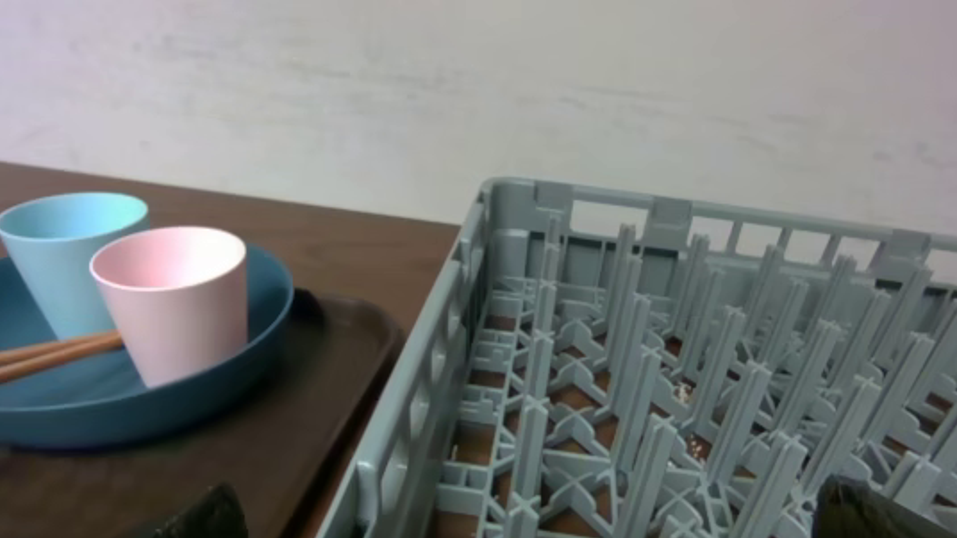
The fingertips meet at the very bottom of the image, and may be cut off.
fingertip distance (the plate near (83,404)):
26 centimeters
